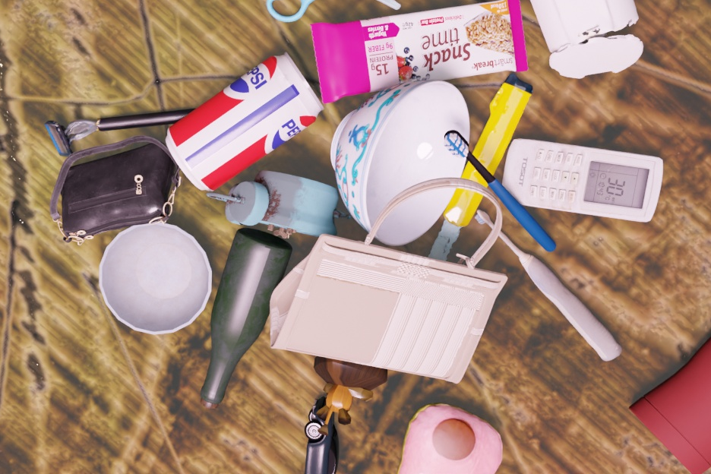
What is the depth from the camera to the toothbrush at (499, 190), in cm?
61.7
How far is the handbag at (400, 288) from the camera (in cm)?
57.0
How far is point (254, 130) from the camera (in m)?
0.591
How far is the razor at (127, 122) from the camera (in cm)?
66.1
